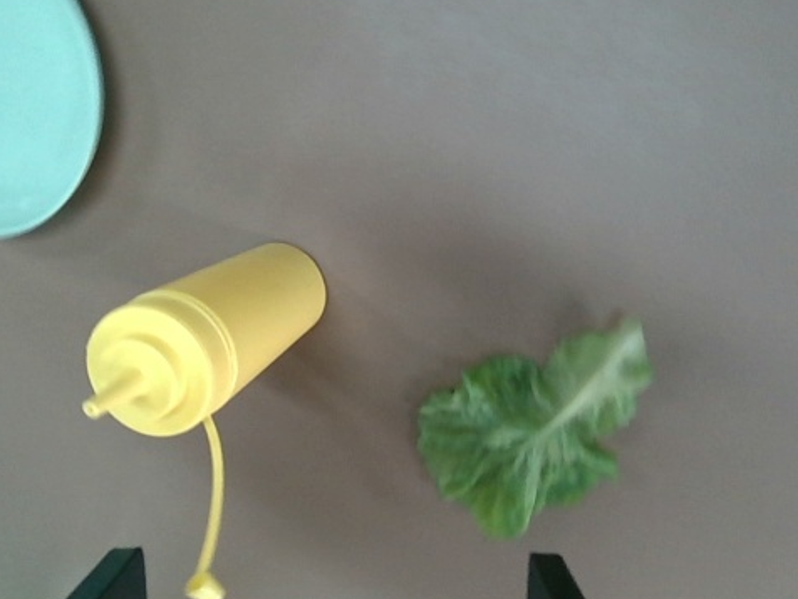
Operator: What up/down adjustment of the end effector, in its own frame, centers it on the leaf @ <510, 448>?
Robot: Down 45 millimetres.
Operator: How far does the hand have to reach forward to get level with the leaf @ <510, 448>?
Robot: 248 millimetres.
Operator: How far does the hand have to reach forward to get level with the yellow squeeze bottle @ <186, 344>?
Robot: 117 millimetres.
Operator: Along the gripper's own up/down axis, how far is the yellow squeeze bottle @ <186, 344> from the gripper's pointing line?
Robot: Up 40 millimetres.
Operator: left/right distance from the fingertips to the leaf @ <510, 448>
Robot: Right 93 millimetres.
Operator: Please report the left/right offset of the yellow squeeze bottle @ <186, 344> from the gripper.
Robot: Left 73 millimetres.
